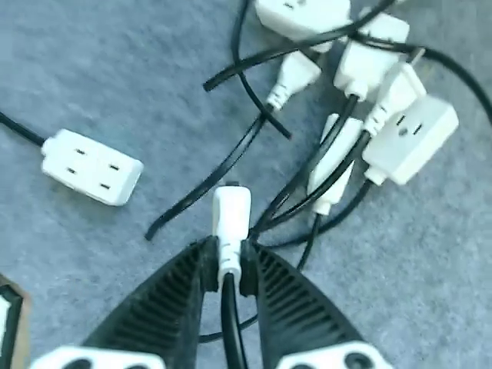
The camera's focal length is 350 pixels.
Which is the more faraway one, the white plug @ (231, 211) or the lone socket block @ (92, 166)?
lone socket block
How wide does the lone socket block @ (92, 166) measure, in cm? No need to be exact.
3
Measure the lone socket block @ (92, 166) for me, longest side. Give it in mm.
58
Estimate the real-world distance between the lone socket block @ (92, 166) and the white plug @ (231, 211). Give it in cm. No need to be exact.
11
